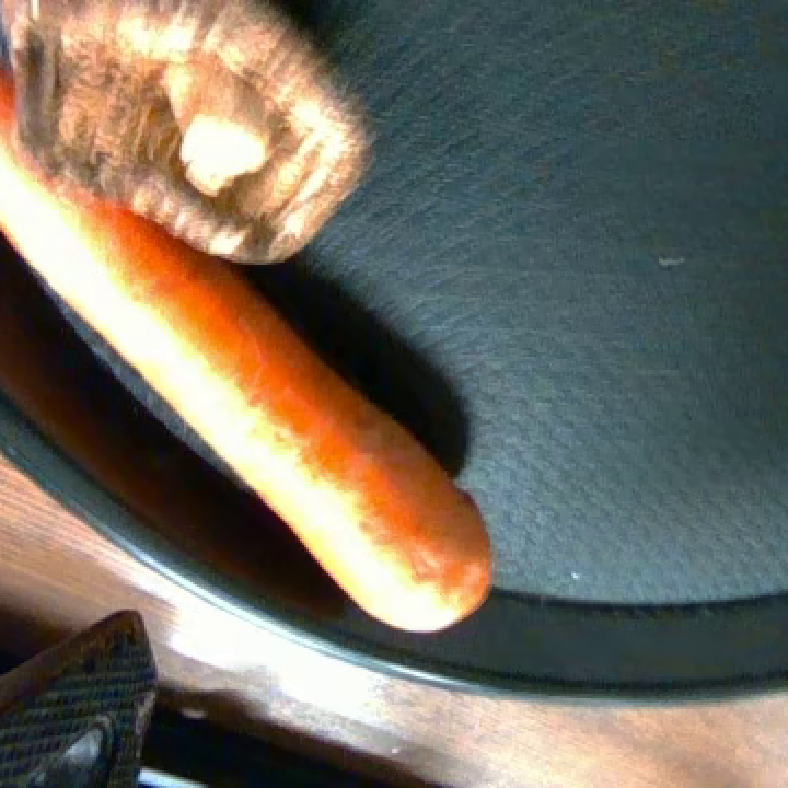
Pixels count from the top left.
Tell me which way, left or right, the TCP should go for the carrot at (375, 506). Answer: Left
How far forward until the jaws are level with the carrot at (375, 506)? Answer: 4.1 cm
